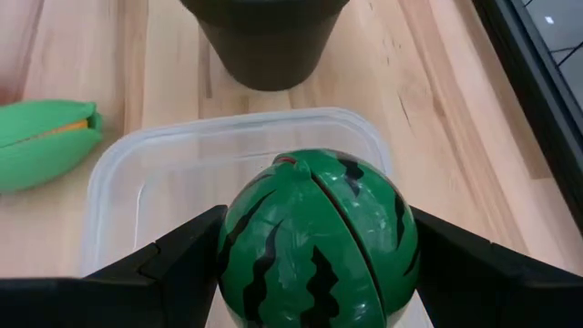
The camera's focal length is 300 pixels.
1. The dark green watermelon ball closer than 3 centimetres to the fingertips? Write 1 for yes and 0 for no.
0
